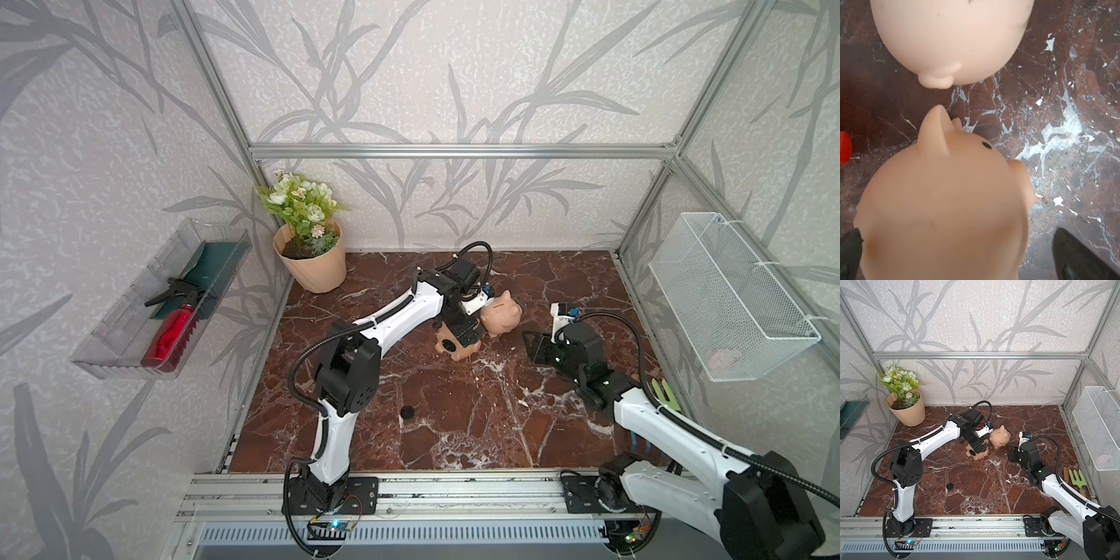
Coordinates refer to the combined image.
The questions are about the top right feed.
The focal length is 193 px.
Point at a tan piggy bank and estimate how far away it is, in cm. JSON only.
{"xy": [943, 212], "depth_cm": 9.7}
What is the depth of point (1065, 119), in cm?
18.5
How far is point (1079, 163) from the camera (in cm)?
18.9
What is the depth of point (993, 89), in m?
0.18
